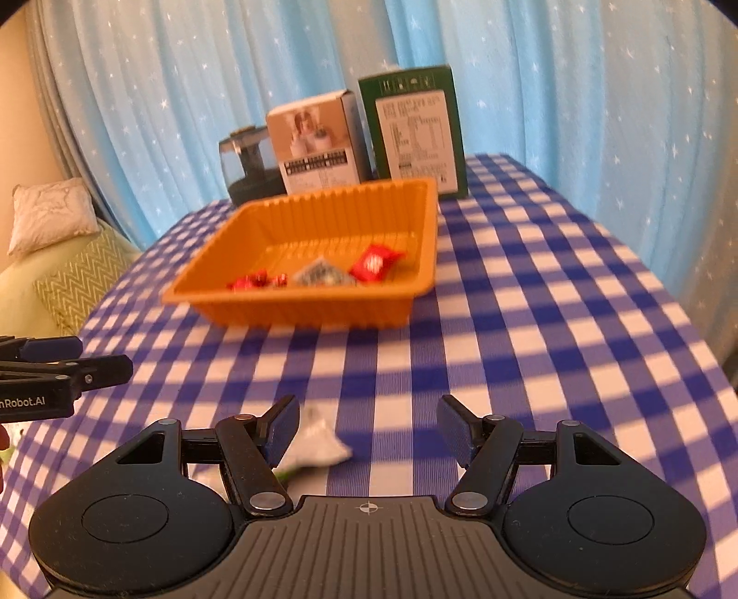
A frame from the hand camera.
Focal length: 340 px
> Estimate, in the real 3D scene, the distance from the spot at pixel column 201, row 117 to the spot at pixel column 328, row 113. Use a full sentence.
A straight line from the spot at pixel column 201, row 117 to the spot at pixel column 328, row 113 would be 61.8 cm long.
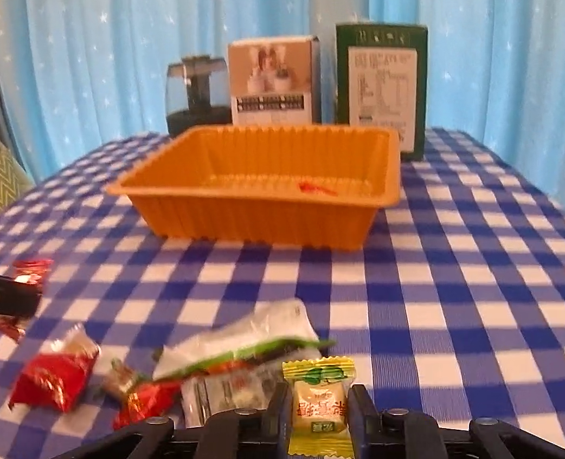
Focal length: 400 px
> Estimate, in the real 3D scene, the distance from the spot at pixel column 456, row 452 to the spot at pixel column 63, row 435. Use a full sentence.
A straight line from the spot at pixel column 456, row 452 to the spot at pixel column 63, row 435 would be 22.5 cm long.
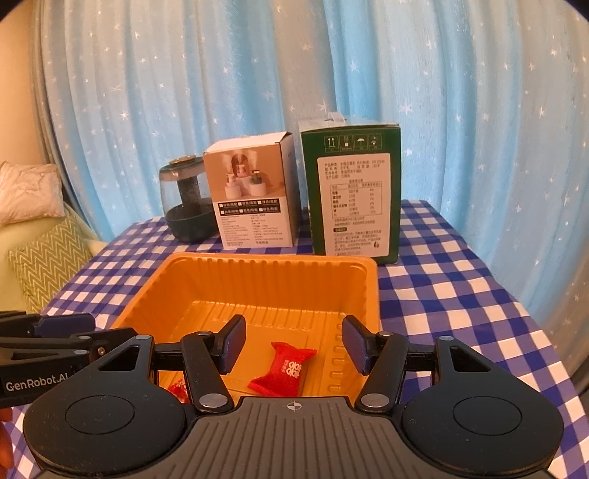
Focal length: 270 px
> Estimate, in the real 3D scene, the distance from the spot at pixel column 191, row 233 to the spot at pixel column 457, row 279. Use a full sentence.
A straight line from the spot at pixel column 191, row 233 to the spot at pixel column 457, row 279 would be 47.7 cm long.
